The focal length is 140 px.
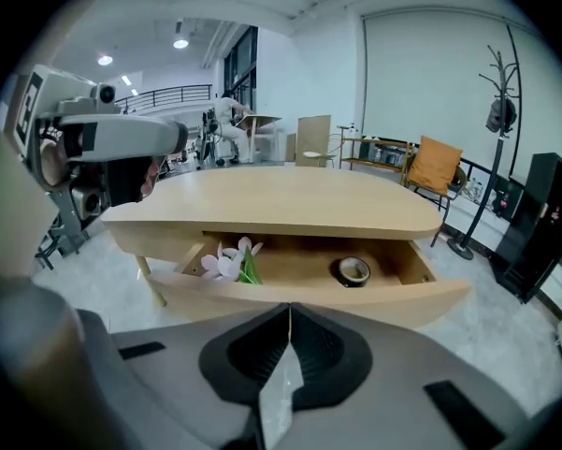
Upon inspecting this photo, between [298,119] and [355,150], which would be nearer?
[355,150]

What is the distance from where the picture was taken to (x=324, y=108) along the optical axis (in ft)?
5.22

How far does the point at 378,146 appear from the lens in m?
1.48

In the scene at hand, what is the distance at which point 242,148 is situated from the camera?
2217 mm

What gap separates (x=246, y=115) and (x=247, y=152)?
0.62 metres

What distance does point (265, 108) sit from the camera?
2.54 meters

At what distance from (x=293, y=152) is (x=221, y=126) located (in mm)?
1288

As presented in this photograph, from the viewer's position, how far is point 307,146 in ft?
6.63

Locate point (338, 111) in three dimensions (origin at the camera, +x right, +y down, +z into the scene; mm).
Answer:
(719, -1452, 1463)

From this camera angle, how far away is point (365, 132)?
1.47m

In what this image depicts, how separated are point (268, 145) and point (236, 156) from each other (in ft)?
2.19

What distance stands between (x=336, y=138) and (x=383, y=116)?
65.6 cm

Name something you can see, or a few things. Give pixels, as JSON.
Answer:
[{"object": "tape roll", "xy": [353, 269]}, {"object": "coat stand", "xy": [497, 161]}]

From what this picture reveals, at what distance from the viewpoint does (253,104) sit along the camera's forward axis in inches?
123.80

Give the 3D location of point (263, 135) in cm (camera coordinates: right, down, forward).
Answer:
(-30.0, -148.3, 213.1)

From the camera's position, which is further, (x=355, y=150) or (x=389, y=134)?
(x=355, y=150)

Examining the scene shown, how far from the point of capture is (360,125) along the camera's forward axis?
1453mm
